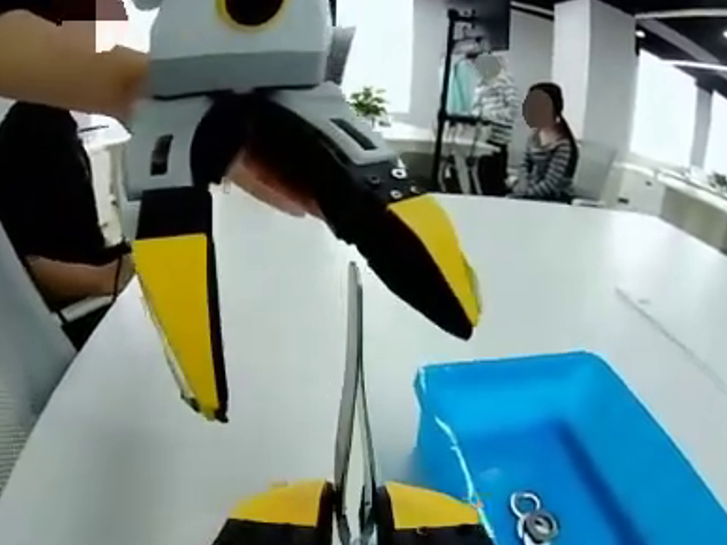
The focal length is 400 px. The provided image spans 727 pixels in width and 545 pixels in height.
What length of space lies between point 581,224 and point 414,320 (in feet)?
1.810

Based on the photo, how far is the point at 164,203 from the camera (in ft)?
0.349

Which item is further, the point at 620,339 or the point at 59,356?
the point at 620,339

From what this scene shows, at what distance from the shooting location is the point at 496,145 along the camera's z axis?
7.587ft

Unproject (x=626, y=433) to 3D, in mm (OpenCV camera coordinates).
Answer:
(145, 84, 169)

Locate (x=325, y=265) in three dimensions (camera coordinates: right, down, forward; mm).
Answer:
(-41, -7, 438)

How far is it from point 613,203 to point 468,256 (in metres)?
3.525

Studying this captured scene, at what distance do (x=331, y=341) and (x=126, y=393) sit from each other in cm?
15.9

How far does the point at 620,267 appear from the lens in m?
0.500

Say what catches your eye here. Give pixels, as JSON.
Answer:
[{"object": "tweezers", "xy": [352, 393]}]

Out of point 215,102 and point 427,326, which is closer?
point 215,102

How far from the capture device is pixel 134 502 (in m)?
0.153

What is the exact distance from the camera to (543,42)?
389.7 cm

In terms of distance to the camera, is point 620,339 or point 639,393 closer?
point 639,393

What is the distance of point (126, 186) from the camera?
10.9cm

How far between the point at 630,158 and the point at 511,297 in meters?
5.030

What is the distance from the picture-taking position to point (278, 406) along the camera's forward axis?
0.764 ft

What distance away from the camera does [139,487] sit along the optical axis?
16.2 centimetres
